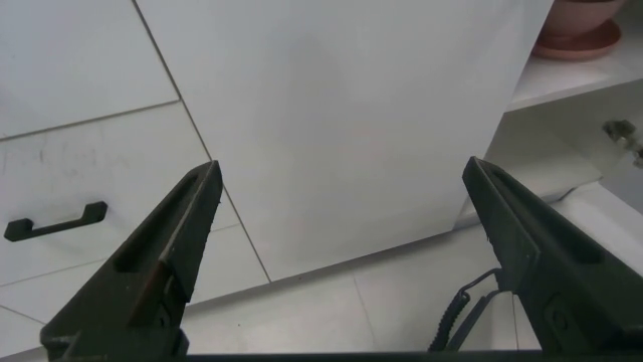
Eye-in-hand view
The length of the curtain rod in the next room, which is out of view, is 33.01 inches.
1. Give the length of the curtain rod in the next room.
33.01 inches
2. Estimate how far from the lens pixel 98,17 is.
227 millimeters
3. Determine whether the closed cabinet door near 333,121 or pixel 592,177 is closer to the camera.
the closed cabinet door near 333,121
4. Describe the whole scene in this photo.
The camera looks at plain white cabinet fronts standing above a pale floor, with dark gripper fingers at both sides of the view. A dark handle is on a panel at the left, and an open shelf at the upper right holds a reddish pot on a saucer. A dark, partly coiled cable lies near the bottom right.
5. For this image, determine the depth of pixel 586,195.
840 millimeters
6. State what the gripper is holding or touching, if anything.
Nothing; the gripper is empty.
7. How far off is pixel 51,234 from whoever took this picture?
376 millimeters
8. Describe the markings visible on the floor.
The pale floor has thin lines that look like joints between tiles.
